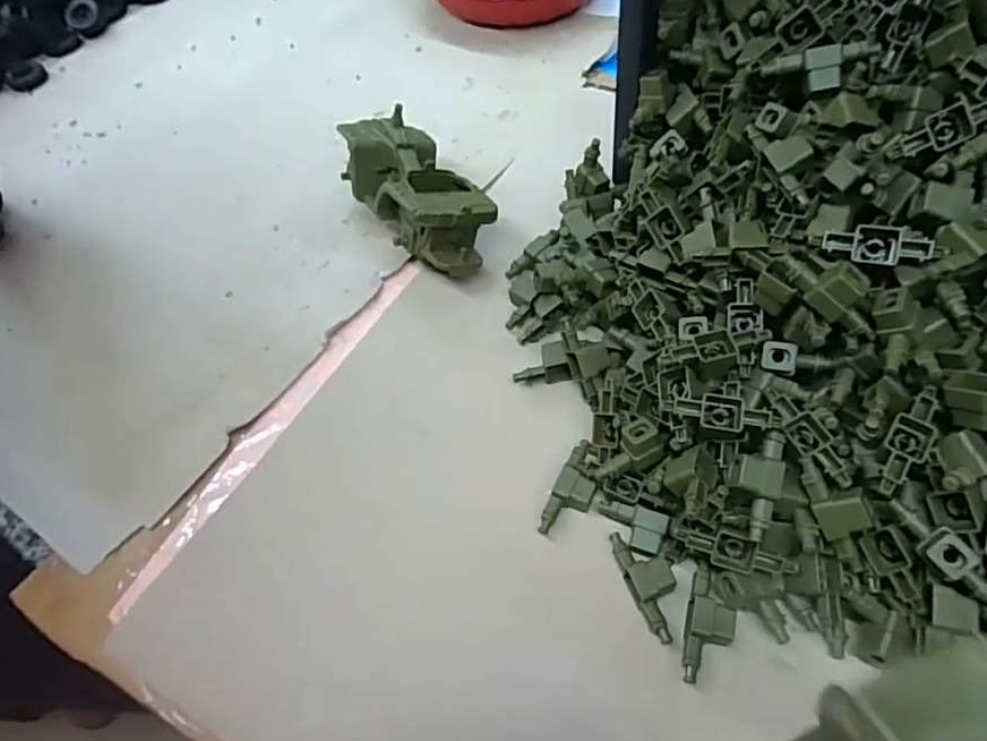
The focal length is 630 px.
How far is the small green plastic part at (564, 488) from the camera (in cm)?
40.7
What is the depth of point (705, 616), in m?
0.351
